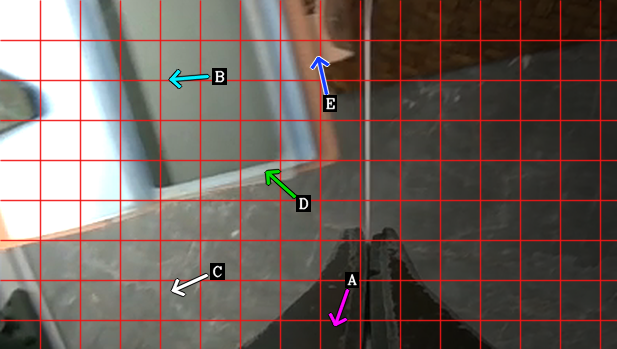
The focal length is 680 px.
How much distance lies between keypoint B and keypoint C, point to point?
Approximately 24.3cm
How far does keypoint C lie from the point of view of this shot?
Approximately 48.4cm
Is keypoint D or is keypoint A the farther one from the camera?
Keypoint D
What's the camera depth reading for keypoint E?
Approximately 27.7cm
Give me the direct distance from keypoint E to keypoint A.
Approximately 19.7cm
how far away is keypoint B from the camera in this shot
Approximately 27.5cm
